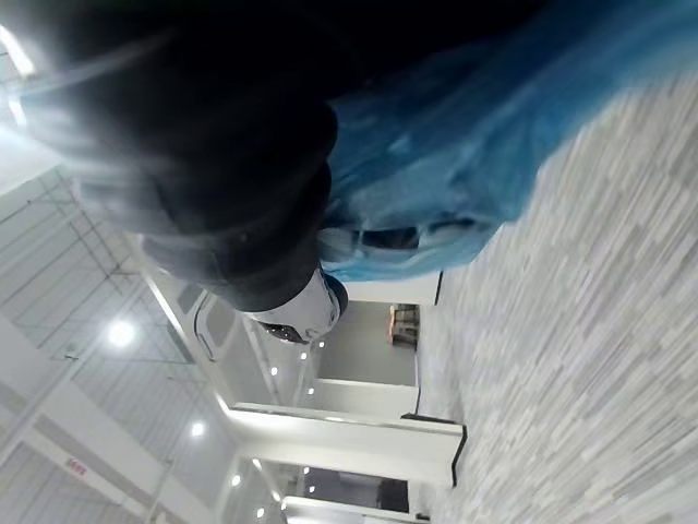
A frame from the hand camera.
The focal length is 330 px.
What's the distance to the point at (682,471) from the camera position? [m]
0.842 meters
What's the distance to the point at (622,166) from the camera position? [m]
1.173 meters
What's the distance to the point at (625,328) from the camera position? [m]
1.116 meters
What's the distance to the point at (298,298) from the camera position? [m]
0.100 meters
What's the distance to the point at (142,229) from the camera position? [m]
0.069 meters
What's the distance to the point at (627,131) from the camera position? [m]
1.150 meters
